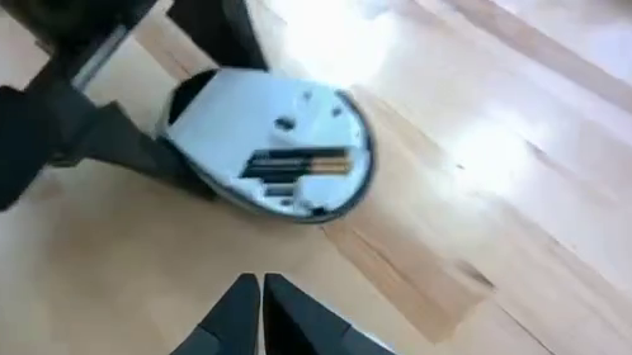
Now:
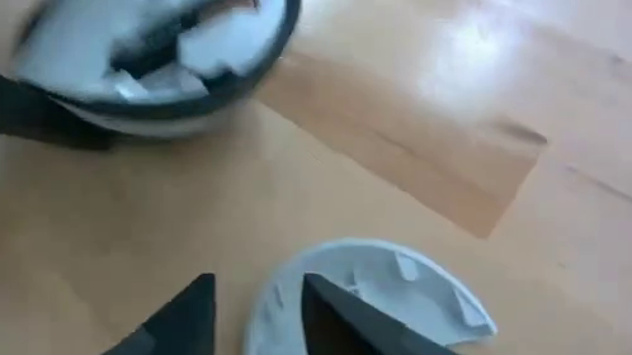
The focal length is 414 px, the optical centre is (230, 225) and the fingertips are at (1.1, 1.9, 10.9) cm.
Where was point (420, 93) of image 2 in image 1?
[417, 235]
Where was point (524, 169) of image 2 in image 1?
[473, 302]
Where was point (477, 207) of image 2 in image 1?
[436, 322]
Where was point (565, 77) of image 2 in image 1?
[518, 247]
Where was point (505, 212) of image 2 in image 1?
[454, 330]
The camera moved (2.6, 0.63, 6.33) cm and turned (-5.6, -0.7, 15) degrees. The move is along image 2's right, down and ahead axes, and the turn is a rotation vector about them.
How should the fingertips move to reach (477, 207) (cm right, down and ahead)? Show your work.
In image 1: (436, 322)
Lens distortion: small
With the camera's turn undone = (436, 322) rotated by (5.6, 0.7, -15) degrees = (453, 225)
Disparity in x = 453 - 477 = -24 px
Pixels from centre = 453 - 230 = 223 px
Depth = (focal length × move right - pixels from centre × move ahead) / disparity = (414 × 2.6 - 223 × 6.33) / (-24) = (1076.4 - 1411.59) / (-24) = -335.19 / (-24) = 14.0 cm
Right of the camera = (x - centre x) × depth / focal length = (477 - 230) × 14.0 / 414 = 8.4 cm
Down from the camera = (y - centre y) × depth / focal length = (207 - 225) × 14.0 / 414 = -0.6 cm
Offset = (right, down, depth) - fingertips = (8.4, -0.6, 14.0) - (1.1, 1.9, 10.9) = (7.3, -2.5, 3.1) cm
Between the fingers? no
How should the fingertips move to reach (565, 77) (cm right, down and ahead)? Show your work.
In image 1: (518, 247)
Lens distortion: small
With the camera's turn undone = (518, 247) rotated by (5.6, 0.7, -15) degrees = (519, 130)
Disparity in y = 130 - 77 = 53 px
Pixels from centre = 130 - 225 = -95 px
Depth = (focal length × move down - pixels from centre × move ahead) / disparity = (414 × 0.63 - (-95) × 6.33) / 53 = (260.82 - (-601.35)) / 53 = 862.17 / 53 = 16.3 cm
Right of the camera ≈ 13.4 cm
Down from the camera ≈ -5.9 cm
Offset = (right, down, depth) - fingertips = (13.4, -5.9, 16.3) - (1.1, 1.9, 10.9) = (12.3, -7.8, 5.4) cm
Between the fingers? no
